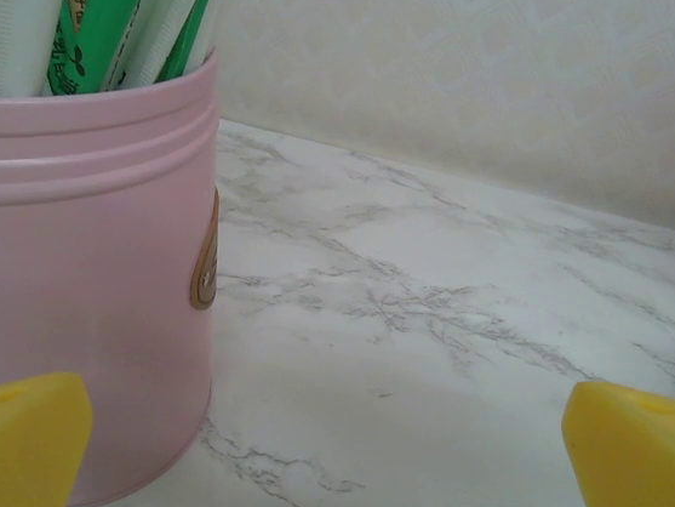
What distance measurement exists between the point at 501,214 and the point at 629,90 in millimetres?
155

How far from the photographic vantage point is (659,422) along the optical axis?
0.073 metres

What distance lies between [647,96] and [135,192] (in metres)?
0.455

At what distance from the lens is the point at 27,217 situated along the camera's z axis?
10.1 centimetres

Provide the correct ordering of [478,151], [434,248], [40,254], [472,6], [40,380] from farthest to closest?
[478,151]
[472,6]
[434,248]
[40,254]
[40,380]

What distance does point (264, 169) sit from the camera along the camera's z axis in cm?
41.2

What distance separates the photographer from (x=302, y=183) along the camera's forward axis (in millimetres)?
402

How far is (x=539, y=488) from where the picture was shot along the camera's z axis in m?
0.216

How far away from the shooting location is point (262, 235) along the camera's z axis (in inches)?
13.11

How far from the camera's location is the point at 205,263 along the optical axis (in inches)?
6.33

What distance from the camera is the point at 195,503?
18.4 cm

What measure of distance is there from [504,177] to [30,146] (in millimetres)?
460

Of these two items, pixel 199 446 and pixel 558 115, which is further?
pixel 558 115

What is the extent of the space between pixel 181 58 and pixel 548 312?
285 mm

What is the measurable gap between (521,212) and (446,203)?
0.069 m

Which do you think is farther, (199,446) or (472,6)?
(472,6)

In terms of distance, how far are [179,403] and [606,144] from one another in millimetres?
440

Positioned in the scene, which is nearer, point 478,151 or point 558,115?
point 558,115

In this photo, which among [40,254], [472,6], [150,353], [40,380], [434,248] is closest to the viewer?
[40,380]

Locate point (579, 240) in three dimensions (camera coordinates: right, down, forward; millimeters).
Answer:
(203, -11, 403)

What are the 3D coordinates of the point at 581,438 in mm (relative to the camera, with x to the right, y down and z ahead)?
(46, 35, 90)

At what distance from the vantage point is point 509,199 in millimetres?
442

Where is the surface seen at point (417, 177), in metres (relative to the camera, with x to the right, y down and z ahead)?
(0.075, -0.071, 0.447)
